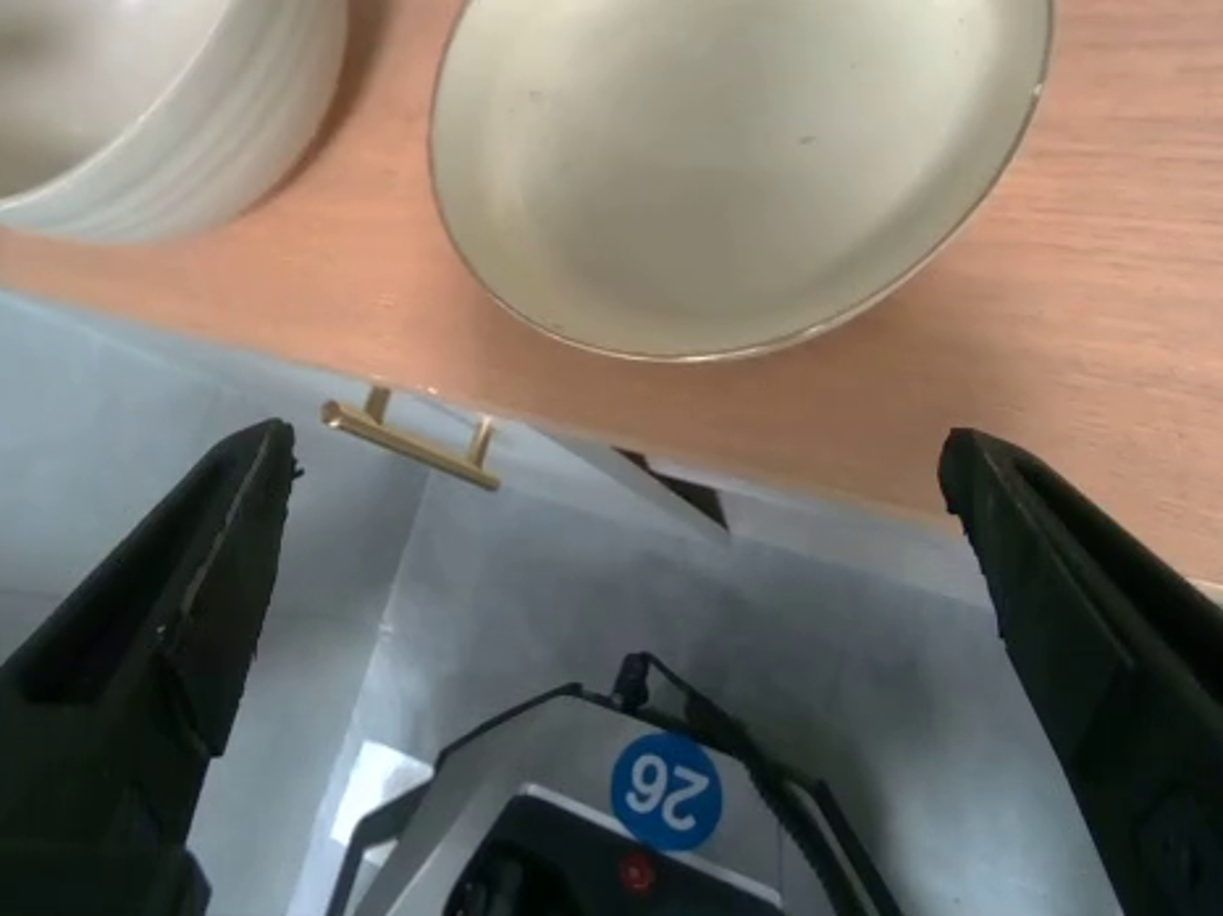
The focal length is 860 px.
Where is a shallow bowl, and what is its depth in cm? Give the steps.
Location: (736, 158)
Edge pixels: (434, 181), (995, 181)
Span in pixels = 995 - 434 = 561 px
Actual span ≈ 13.1 cm
Distance = focal length · actual span / span in pixels = 860 · 13.1 / 561 = 20.1 cm
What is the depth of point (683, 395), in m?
0.210
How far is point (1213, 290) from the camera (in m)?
0.175
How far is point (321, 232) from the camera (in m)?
0.264
